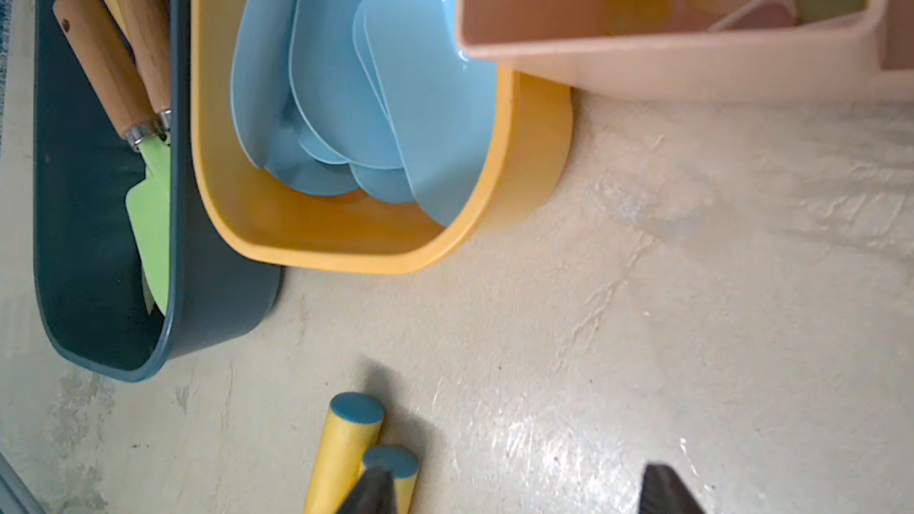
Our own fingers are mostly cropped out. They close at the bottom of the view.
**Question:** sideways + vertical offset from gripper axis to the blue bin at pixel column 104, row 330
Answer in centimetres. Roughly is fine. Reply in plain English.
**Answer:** The alignment correction needed for the blue bin at pixel column 104, row 330 in the end effector's frame is 25 centimetres to the left and 14 centimetres down.

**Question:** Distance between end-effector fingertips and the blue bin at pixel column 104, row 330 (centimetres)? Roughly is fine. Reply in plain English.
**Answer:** Distance from the claw tips to the blue bin at pixel column 104, row 330 is estimated at 35 centimetres.

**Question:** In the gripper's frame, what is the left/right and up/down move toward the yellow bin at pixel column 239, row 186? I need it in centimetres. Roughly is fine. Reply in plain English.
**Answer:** The in-plane displacement from the gripper axis to the yellow bin at pixel column 239, row 186 amounts to 12 centimetres to the left and 2 centimetres down.

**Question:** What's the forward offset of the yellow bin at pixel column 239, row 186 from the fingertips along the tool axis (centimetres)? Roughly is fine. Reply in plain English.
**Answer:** The forward offset of the yellow bin at pixel column 239, row 186 from the gripper's fingertips along the gripper's axis is 16 centimetres.

